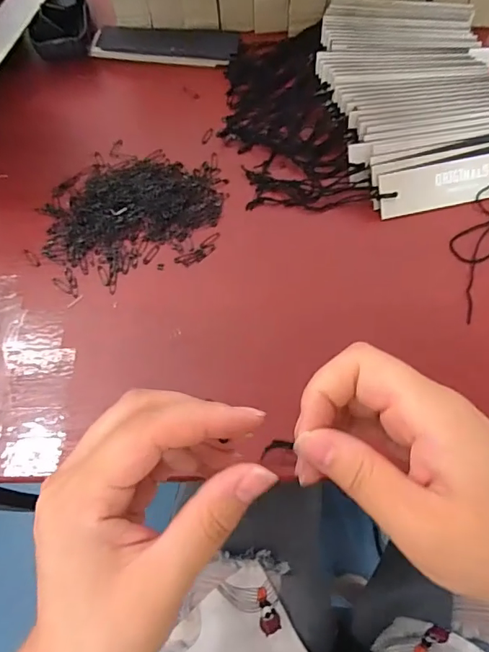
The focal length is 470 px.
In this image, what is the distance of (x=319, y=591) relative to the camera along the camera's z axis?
419 mm

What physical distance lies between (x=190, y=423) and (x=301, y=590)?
33.1 cm

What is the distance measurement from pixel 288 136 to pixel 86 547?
1.175 feet

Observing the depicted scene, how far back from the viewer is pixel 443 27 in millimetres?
434

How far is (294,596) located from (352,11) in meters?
0.54

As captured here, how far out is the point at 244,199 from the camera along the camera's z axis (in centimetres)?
38.0

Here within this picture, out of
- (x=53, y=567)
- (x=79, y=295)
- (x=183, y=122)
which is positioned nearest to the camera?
(x=53, y=567)

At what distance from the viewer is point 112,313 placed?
335 mm

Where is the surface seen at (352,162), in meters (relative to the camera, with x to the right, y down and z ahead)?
(0.084, -0.126, 0.376)

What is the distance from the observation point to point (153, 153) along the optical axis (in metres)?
0.41

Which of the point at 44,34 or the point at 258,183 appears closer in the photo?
the point at 258,183

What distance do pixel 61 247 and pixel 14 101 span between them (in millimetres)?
174

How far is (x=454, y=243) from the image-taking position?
1.163ft

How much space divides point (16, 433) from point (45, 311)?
89 mm

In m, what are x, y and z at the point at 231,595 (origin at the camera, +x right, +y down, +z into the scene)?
(-0.012, 0.237, 0.392)

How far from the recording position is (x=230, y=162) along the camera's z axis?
40.2cm

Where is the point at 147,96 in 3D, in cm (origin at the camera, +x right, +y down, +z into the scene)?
(-8.9, -20.9, 45.3)

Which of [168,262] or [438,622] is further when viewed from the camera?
[438,622]

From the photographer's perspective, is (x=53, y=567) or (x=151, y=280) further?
(x=151, y=280)

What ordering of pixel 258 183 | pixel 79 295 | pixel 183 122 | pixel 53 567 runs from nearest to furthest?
pixel 53 567, pixel 79 295, pixel 258 183, pixel 183 122

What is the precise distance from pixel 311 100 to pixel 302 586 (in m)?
0.44

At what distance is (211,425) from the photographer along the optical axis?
6.81 inches

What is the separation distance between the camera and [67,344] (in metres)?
0.33
